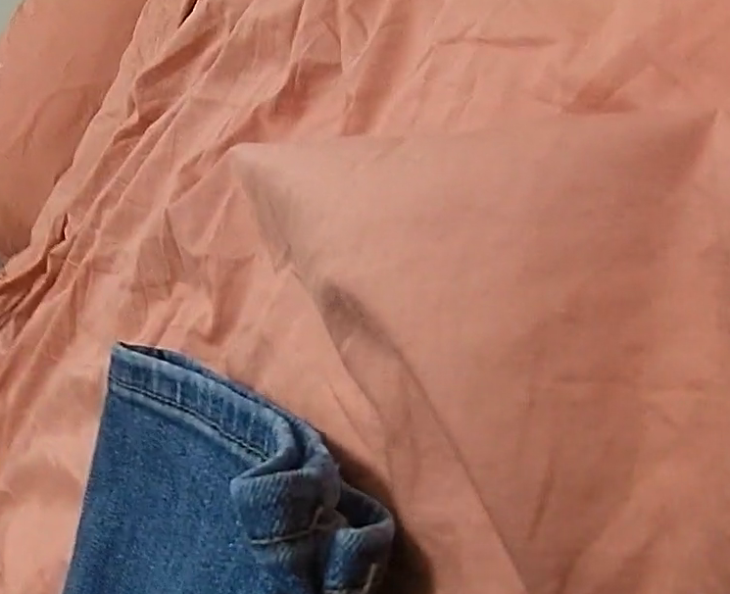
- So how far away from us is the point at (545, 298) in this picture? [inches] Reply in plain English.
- Seen from the camera, the point at (545, 298) lies at a depth of 4.2 in.
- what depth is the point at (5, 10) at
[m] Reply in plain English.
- The distance between the lens and the point at (5, 10) is 1.183 m.
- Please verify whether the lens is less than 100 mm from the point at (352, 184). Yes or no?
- no
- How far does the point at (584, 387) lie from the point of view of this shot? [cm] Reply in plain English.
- The distance between the lens and the point at (584, 387) is 9.6 cm.
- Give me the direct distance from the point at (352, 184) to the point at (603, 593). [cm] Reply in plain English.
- The actual distance between the point at (352, 184) and the point at (603, 593) is close to 11.7 cm.
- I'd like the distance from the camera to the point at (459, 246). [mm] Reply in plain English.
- Measured from the camera, the point at (459, 246) is 128 mm away.
